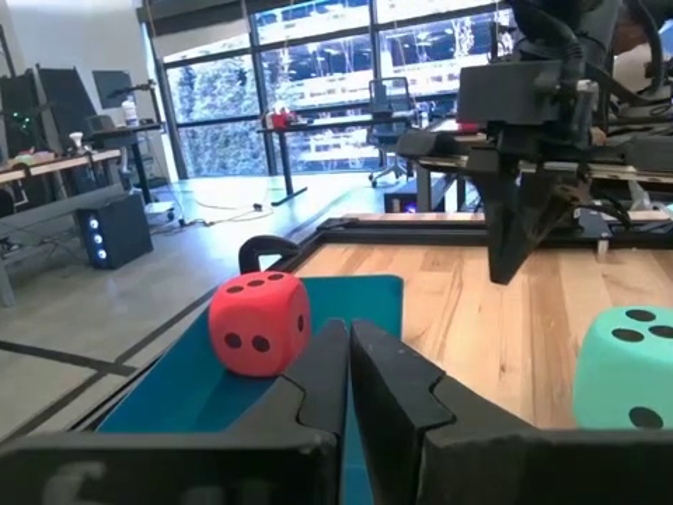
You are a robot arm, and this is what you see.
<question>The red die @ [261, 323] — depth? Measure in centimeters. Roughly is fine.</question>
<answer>I'd say 40 cm.</answer>
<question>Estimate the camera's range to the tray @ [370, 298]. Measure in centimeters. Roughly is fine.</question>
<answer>About 46 cm from the camera.</answer>
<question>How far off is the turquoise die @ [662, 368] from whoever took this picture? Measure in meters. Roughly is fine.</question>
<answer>About 0.27 m.</answer>
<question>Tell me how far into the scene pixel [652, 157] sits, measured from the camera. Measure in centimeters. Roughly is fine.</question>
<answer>I'd say 25 cm.</answer>
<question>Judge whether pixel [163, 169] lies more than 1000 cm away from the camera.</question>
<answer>no</answer>
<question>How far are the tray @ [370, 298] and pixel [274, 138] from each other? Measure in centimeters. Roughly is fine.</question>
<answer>Roughly 477 cm in a straight line.</answer>
